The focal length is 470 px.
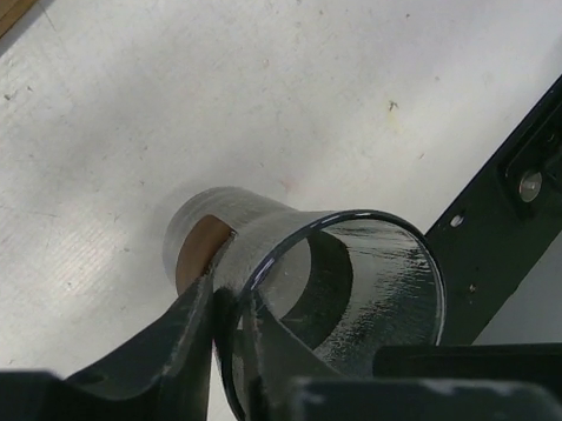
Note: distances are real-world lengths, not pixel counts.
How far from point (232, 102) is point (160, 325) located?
0.663 feet

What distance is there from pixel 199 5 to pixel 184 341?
222 mm

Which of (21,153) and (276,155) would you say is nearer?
(21,153)

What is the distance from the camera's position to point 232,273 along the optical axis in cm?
14.1

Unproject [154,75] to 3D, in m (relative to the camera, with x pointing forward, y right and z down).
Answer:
(0.255, -0.070, -0.074)

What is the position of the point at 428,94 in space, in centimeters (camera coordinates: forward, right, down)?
(36.1, 10.9, -8.6)

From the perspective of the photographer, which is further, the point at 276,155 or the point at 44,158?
the point at 276,155

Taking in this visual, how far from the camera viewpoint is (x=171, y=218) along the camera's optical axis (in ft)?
0.90

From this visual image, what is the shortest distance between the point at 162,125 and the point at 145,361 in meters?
0.20

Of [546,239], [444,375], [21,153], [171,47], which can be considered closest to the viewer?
[444,375]

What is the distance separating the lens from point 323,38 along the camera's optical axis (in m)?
0.31

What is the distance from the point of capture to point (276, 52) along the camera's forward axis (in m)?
0.29

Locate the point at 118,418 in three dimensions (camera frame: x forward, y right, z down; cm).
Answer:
(4.4, -1.6, 2.1)

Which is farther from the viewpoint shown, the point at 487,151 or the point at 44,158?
the point at 487,151

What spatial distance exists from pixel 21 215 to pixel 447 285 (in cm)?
34.0

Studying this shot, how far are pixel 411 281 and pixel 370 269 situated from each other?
1.8 cm

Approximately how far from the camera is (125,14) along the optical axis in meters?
0.24

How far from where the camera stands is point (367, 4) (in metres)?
0.32

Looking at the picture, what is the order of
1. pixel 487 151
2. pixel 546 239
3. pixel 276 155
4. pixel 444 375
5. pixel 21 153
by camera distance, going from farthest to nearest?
1. pixel 546 239
2. pixel 487 151
3. pixel 276 155
4. pixel 21 153
5. pixel 444 375

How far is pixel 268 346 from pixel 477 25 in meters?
0.36

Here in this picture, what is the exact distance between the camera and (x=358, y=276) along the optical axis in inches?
7.49

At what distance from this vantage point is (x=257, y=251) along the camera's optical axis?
135mm

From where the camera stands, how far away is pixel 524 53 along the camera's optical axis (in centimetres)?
40.7
